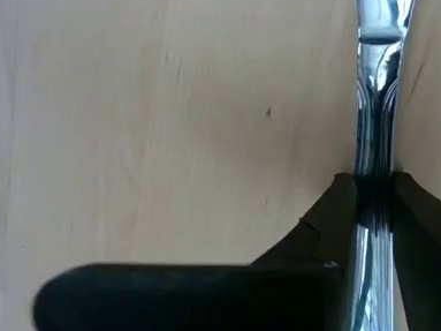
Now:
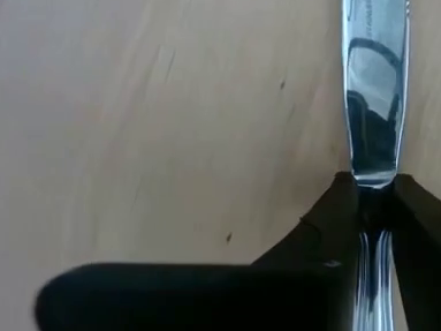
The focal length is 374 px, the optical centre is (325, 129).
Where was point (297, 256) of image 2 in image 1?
on the gripper
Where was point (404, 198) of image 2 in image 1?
on the gripper
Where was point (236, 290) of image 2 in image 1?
on the gripper
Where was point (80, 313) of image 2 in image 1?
on the gripper
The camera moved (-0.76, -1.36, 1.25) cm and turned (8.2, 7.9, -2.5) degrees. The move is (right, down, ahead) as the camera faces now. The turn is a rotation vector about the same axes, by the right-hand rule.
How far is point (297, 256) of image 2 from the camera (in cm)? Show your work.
In image 1: it moves with the camera, so can't triangulate
Estimated depth ≈ 6.1 cm
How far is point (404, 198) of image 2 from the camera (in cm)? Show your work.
In image 1: it moves with the camera, so can't triangulate
Estimated depth ≈ 7.9 cm
